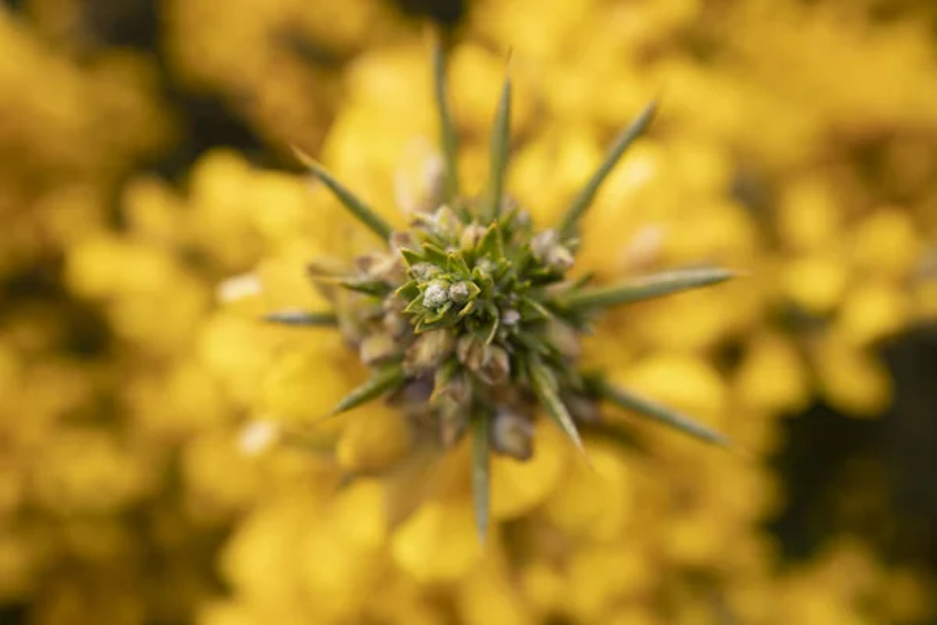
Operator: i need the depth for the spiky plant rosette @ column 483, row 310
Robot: 12.5 cm
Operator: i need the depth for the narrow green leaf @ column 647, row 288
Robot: 13.3 cm
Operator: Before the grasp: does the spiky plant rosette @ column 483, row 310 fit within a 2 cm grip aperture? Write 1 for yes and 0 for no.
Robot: 0
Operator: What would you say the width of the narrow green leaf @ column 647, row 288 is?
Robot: 0.2 cm
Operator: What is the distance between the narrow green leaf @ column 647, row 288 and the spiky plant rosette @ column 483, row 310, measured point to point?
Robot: 1.7 cm
